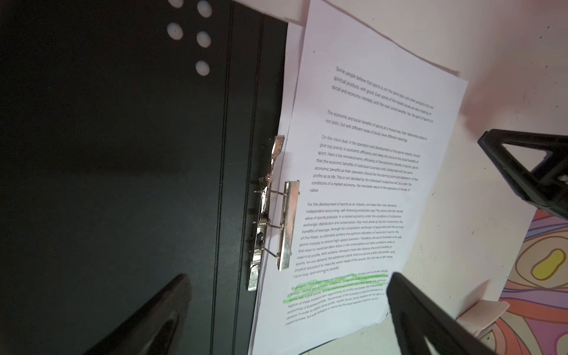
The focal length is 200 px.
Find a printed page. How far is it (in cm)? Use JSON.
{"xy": [377, 104], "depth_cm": 18.9}
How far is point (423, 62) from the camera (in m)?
0.202
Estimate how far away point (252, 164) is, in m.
0.151
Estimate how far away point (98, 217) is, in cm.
11.8
